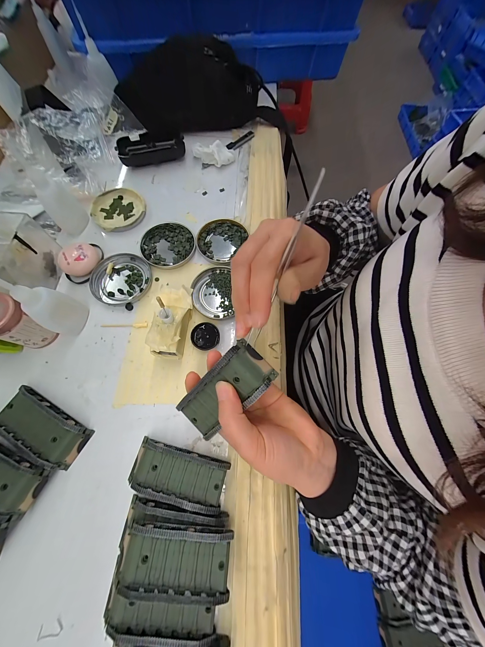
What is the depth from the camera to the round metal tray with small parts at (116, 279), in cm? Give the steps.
Edge pixels: (89, 279), (151, 279)
Actual size parallel to the image plane ≈ 8.7 cm
Size in pixels = 151 - 89 = 62 px
Focal length ≈ 220 px
Depth = focal length × actual size / size in pixels = 220 × 8.7 / 62 = 30.9 cm
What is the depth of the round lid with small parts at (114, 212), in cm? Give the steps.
Edge pixels: (90, 210), (146, 210)
Actual size parallel to the image plane ≈ 8.8 cm
Size in pixels = 146 - 90 = 56 px
Depth = focal length × actual size / size in pixels = 220 × 8.8 / 56 = 34.6 cm
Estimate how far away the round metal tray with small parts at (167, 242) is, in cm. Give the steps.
Edge pixels: (140, 245), (195, 245)
Actual size parallel to the image plane ≈ 8.3 cm
Size in pixels = 195 - 140 = 55 px
Depth = focal length × actual size / size in pixels = 220 × 8.3 / 55 = 33.2 cm
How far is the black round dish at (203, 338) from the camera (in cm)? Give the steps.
Edge pixels: (190, 336), (220, 336)
Actual size parallel to the image plane ≈ 3.8 cm
Size in pixels = 220 - 190 = 30 px
Depth = focal length × actual size / size in pixels = 220 × 3.8 / 30 = 27.9 cm
